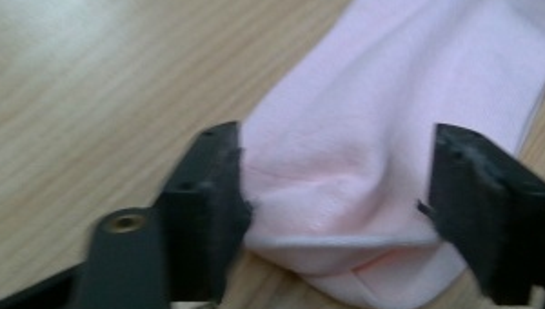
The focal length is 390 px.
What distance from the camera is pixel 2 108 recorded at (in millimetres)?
131

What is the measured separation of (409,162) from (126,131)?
3.38 inches

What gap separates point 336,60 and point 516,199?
0.258 ft

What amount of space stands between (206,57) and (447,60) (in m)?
0.082

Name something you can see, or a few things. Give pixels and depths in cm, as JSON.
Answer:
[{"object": "sock", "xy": [420, 66], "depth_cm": 12.0}]

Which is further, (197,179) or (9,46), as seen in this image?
(9,46)

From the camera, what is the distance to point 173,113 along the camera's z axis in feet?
0.423

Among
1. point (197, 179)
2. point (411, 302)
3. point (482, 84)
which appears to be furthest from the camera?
point (482, 84)

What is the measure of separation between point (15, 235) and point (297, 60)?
0.328ft

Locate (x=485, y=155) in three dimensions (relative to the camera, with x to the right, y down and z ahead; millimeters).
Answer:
(41, 0, 74)

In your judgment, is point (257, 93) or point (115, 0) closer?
point (257, 93)

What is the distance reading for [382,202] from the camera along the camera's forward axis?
9.6 centimetres

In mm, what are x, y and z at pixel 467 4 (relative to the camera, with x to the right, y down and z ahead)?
(70, -54, 135)

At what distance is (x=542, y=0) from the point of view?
14.6cm

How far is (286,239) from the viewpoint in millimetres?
88

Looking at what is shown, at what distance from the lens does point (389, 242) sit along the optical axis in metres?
0.086

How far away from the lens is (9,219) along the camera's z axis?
0.113 metres

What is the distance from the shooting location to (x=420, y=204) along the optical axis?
0.094 meters
